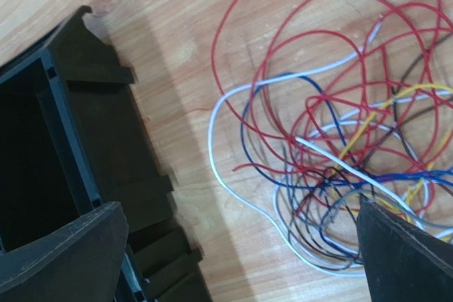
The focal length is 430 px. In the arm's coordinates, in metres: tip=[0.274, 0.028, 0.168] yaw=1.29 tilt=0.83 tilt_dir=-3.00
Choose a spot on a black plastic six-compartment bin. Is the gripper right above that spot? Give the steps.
Black plastic six-compartment bin: pixel (31, 153)
Where the gripper would land: (337, 157)
Offset right in the picture ≈ -0.265 m
Offset up in the picture ≈ -0.007 m
Picture right, in the arm's axes = (cos(yaw), sin(yaw)) = (cos(1.29), sin(1.29)) = (0.277, 0.961)
Picture up, in the arm's axes = (-sin(yaw), cos(yaw)) = (-0.961, 0.277)
Move = offset right × picture right + offset up × picture up = -0.265 × (0.277, 0.961) + (-0.007) × (-0.961, 0.277) = (-0.067, -0.257) m
New position = tip + move = (0.274, 0.028) + (-0.067, -0.257) = (0.207, -0.229) m
Length of the move = √((-0.067)² + (-0.257)²) = 0.266 m
Lined up (within 0.02 m)? 0.266 ≥ 0.02, so no
